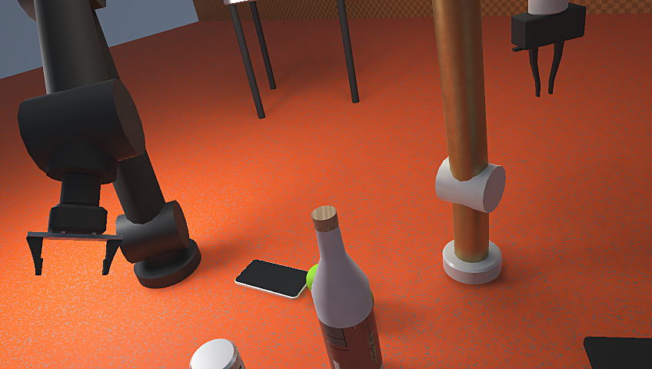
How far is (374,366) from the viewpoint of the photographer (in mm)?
604

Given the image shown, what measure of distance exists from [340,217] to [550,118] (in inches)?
28.81

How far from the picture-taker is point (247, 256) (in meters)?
0.97

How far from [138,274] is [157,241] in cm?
9.9

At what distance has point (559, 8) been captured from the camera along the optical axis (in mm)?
757

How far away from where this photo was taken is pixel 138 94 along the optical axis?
8.072ft

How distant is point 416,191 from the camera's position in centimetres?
107.4

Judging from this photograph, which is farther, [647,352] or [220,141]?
[220,141]

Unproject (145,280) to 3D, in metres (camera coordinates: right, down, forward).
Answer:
(-0.379, 0.203, 0.918)

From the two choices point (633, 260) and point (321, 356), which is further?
point (633, 260)

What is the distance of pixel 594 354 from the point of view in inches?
23.98

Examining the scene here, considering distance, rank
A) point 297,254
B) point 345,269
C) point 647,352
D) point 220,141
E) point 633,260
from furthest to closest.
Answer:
point 220,141
point 297,254
point 633,260
point 647,352
point 345,269

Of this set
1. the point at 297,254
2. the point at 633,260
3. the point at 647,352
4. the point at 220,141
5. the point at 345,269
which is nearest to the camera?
the point at 345,269

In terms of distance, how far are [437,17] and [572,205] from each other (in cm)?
57.4

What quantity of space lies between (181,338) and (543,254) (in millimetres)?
684

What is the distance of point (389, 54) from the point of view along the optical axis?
7.336 ft

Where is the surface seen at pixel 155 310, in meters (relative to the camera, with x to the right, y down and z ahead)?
(-0.339, 0.251, 0.868)

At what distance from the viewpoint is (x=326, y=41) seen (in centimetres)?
281.1

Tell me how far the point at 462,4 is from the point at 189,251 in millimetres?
732

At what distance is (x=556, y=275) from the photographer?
761mm

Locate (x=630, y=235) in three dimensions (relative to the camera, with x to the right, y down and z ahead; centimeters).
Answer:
(56.6, 9.5, 81.3)

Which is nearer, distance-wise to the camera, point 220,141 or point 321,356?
point 321,356

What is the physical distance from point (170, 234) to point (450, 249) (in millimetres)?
556
